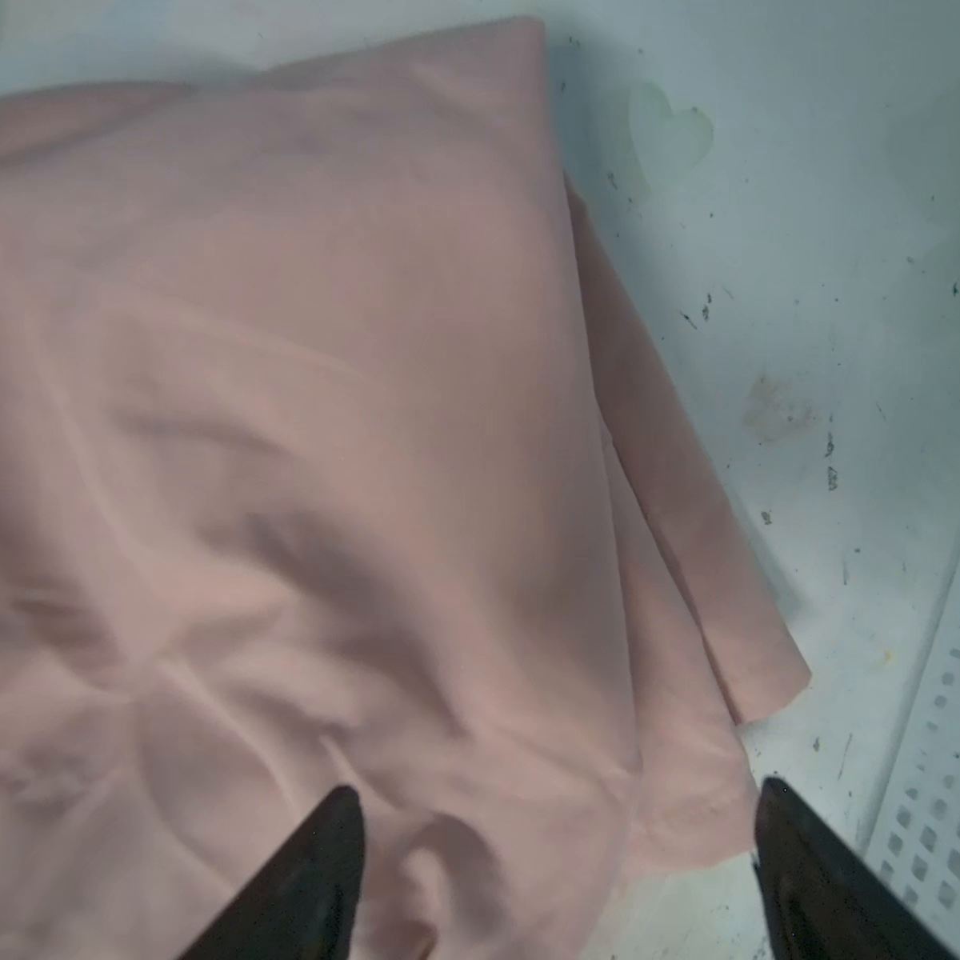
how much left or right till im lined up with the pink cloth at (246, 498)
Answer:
7.2 cm to the left
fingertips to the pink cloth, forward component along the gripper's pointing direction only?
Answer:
5.8 cm
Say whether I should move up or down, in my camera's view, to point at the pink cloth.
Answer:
Up
